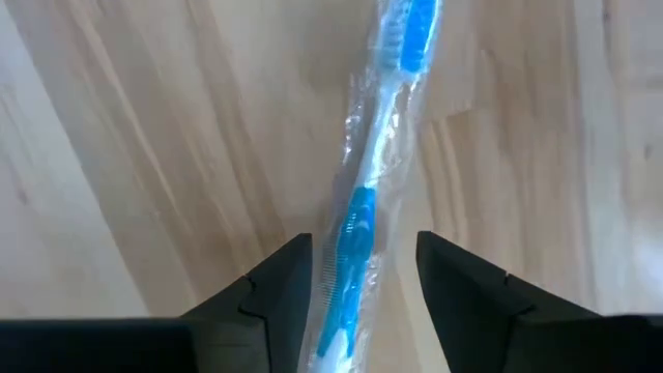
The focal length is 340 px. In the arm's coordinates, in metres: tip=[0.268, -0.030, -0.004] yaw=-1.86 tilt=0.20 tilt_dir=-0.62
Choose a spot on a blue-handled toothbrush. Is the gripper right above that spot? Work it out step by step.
Blue-handled toothbrush: pixel (357, 223)
Going straight down, the gripper lands at: (370, 242)
Error right in the image ~ -0.004 m
Error up in the image ~ 0.007 m
Image right, in the arm's axes = (cos(yaw), sin(yaw)) = (cos(-1.86), sin(-1.86)) = (-0.285, -0.958)
Image up, in the arm's axes = (-sin(yaw), cos(yaw)) = (0.958, -0.285)
Move = error right * image right + error up * image up = -0.004 * (-0.285, -0.958) + 0.007 * (0.958, -0.285) = (0.008, 0.002) m
Goal = tip + move = (0.268, -0.030) + (0.008, 0.002) = (0.276, -0.028) m
Length of the move = sqrt(0.008**2 + 0.002**2) = 0.008 m
Lined up (within 0.02 m)? 0.008 < 0.02, so yes
